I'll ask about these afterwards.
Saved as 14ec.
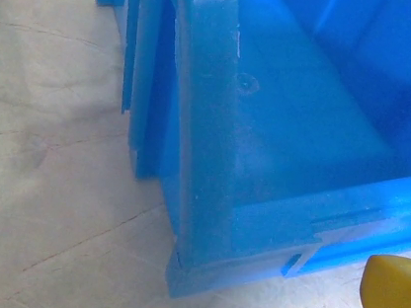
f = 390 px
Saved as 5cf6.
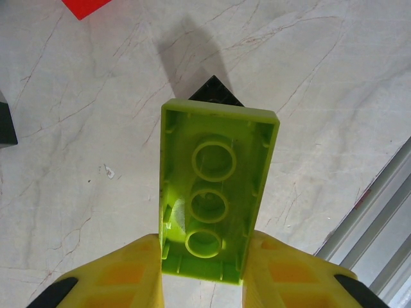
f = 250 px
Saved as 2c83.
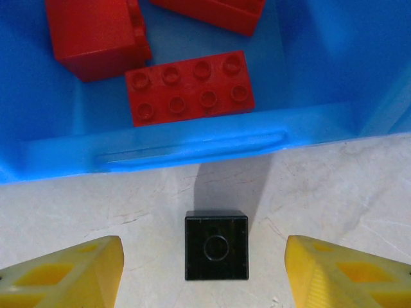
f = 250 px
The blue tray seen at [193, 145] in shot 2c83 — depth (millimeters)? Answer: 97 mm.
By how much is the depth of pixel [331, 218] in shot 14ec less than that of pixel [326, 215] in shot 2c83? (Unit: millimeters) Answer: 28 mm.
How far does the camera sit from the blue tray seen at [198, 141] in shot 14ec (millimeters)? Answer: 79 mm.
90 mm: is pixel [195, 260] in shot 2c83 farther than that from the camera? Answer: Yes.
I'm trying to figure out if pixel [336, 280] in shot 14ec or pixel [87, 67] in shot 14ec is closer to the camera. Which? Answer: Pixel [336, 280] in shot 14ec.
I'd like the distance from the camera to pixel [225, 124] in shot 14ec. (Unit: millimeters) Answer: 79 mm.
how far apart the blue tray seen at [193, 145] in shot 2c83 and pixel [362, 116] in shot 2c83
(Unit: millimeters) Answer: 62 mm.
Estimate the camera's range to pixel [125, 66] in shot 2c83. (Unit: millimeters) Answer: 141 mm.
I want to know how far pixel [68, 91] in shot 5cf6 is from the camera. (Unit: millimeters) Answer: 187 mm.
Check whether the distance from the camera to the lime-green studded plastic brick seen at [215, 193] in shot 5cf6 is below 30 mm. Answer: No.
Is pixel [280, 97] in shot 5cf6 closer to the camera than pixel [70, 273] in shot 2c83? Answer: No.
